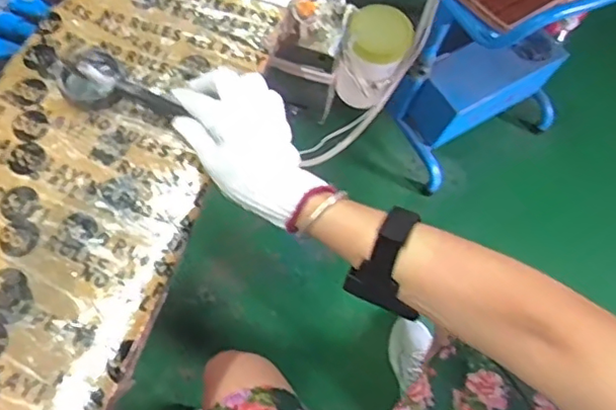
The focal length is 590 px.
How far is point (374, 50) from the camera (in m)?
0.707
